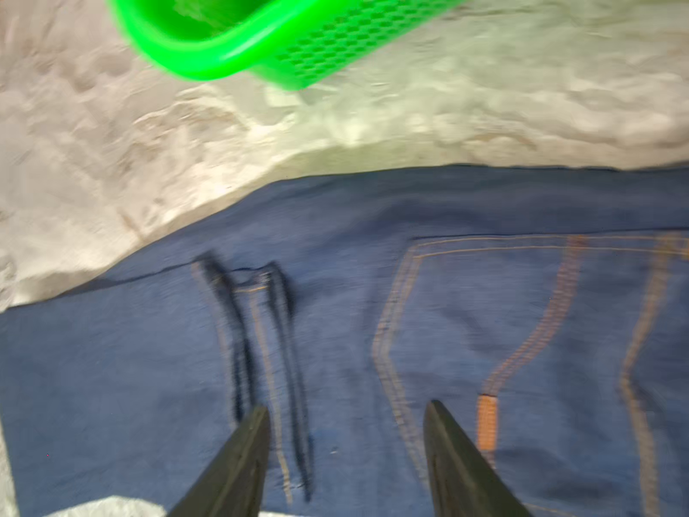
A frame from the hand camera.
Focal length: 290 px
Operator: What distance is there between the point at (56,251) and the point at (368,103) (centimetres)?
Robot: 35.3 cm
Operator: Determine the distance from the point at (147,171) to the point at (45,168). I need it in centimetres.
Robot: 14.6 cm
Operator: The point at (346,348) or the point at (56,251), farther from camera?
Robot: the point at (56,251)
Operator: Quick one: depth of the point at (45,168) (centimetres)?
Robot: 30.9 cm
